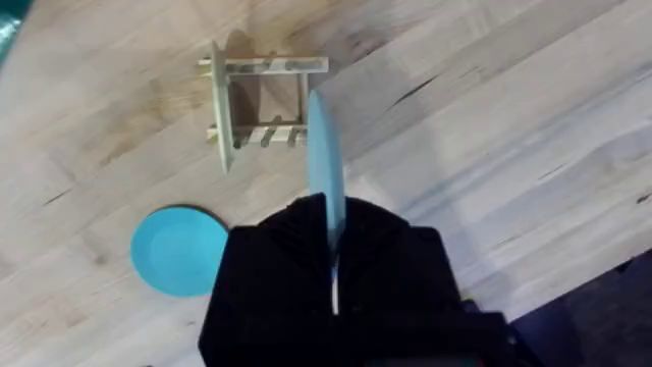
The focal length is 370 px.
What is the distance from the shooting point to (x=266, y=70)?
0.368 meters

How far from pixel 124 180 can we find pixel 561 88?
19.36 inches

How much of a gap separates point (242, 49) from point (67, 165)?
0.224 meters

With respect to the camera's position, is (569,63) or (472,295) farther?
(472,295)

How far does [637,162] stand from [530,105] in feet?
0.536

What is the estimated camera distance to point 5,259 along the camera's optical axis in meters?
0.420

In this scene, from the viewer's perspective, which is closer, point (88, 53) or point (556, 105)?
point (88, 53)

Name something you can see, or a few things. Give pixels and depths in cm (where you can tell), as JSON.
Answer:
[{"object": "dish rack", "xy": [263, 101], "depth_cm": 39.0}, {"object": "pale plate", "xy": [326, 173]}]

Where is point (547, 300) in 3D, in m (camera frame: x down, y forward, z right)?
(0.165, 0.502, 0.293)

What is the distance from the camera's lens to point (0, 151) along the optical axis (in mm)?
384

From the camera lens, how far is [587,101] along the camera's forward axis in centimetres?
42.1

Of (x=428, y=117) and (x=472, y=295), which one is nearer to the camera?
(x=428, y=117)

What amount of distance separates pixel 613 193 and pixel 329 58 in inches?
15.20

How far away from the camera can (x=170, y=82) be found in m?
0.378

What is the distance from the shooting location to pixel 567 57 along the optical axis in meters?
0.404

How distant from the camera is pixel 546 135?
0.429 meters

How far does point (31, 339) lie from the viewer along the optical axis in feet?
1.488

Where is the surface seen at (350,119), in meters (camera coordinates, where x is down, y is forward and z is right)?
(-0.063, 0.405, 0.022)
